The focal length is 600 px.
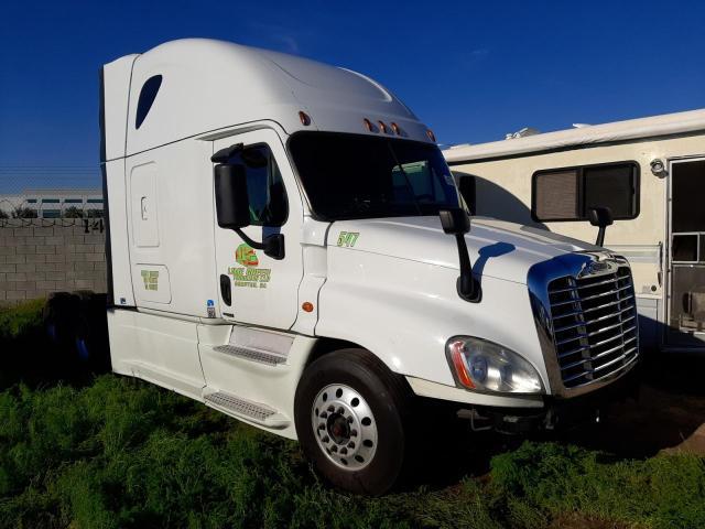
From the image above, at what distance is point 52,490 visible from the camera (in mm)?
3844

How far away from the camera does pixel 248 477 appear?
3719 millimetres

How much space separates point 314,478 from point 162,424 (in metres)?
1.65

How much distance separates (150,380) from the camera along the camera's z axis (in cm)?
583

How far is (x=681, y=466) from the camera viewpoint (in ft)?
13.2

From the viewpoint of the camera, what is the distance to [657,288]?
22.4 ft

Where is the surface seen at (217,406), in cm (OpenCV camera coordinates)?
(-107, 113, 480)

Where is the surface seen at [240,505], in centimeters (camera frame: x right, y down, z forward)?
(-64, 137, 344)

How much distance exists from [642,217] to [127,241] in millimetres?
5685

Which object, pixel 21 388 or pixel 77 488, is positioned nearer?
pixel 77 488

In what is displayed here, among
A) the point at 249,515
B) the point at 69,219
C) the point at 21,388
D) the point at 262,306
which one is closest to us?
the point at 249,515

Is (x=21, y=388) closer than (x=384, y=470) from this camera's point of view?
No

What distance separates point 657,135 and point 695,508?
4.59 meters

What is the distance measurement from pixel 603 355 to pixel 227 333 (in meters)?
2.89

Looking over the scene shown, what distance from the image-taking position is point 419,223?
427 centimetres

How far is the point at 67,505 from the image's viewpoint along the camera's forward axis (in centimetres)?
365

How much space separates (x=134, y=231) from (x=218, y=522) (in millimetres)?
3446

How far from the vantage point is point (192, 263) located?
5.15 metres

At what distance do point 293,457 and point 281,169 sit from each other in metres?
2.10

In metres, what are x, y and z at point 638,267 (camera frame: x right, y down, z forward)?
(3.31, 0.03, 6.97)

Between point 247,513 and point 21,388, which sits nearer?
point 247,513

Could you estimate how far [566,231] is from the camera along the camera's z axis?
24.7 ft

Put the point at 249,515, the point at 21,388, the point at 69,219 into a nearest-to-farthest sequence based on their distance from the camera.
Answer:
the point at 249,515
the point at 21,388
the point at 69,219
